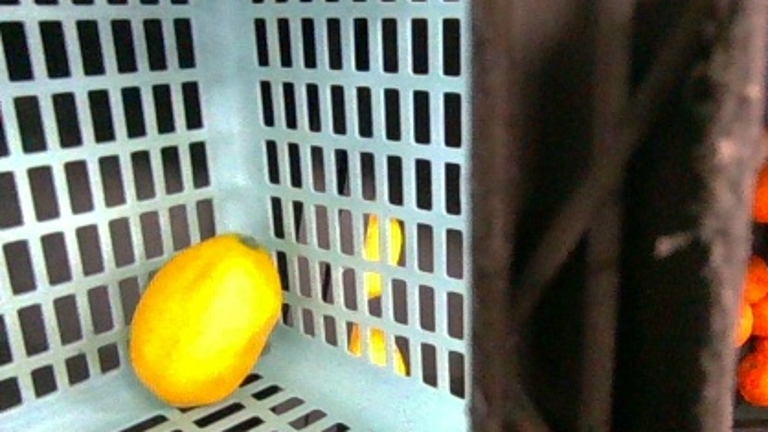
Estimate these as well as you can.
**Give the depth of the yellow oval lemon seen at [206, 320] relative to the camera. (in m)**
0.305 m

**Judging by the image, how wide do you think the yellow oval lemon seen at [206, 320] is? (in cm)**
5.5 cm

